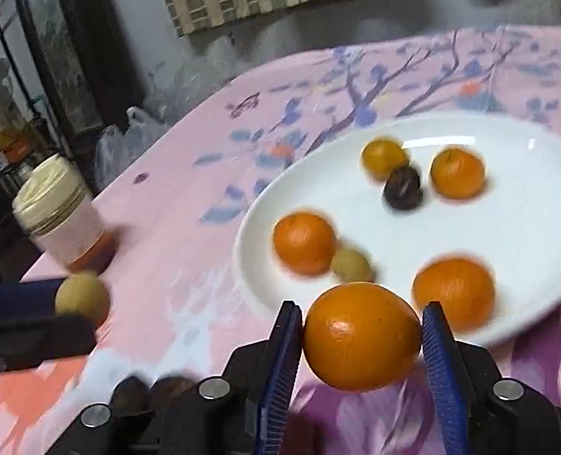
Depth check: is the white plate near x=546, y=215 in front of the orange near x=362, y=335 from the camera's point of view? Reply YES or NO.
NO.
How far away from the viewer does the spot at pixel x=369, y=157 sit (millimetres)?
327 millimetres.
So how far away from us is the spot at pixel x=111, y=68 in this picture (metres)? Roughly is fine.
1.49 metres.
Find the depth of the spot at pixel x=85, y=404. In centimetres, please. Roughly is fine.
27 centimetres.
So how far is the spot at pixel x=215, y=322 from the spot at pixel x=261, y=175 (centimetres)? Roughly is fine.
20 centimetres.
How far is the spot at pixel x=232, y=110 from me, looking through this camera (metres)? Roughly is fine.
0.62 metres.
